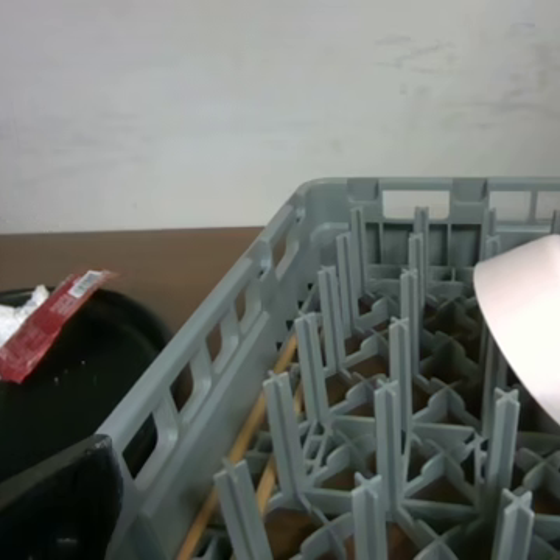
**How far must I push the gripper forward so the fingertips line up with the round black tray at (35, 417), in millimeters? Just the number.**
211

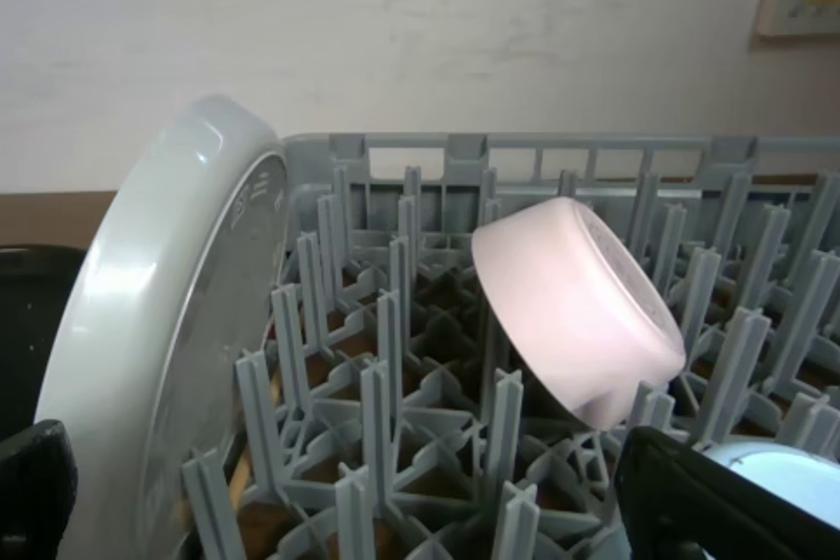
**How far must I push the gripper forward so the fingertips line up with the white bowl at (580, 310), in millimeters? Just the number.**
139

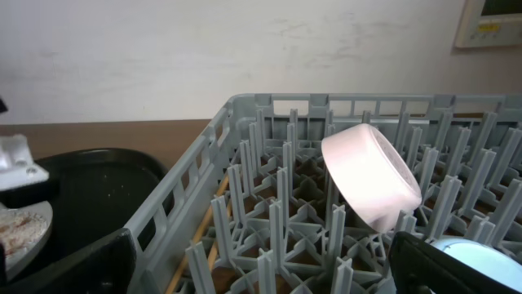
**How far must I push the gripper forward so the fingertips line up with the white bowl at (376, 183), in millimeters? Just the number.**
134

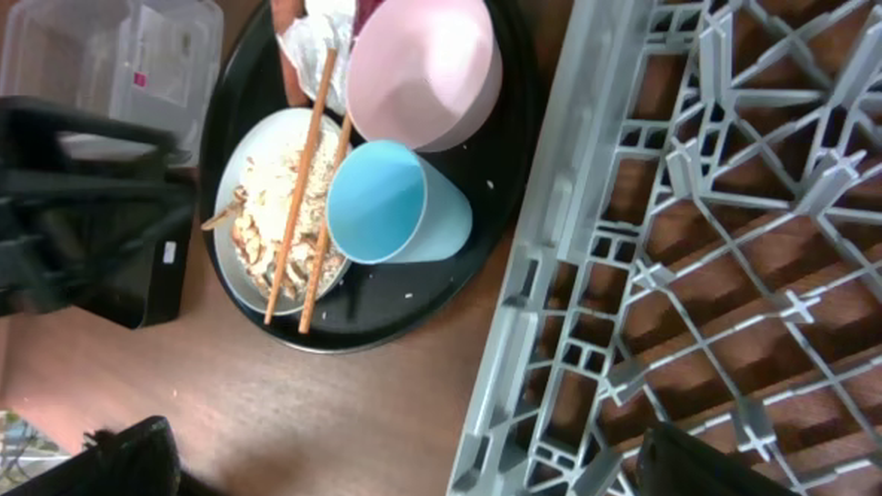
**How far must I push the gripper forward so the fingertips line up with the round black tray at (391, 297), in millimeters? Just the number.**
271

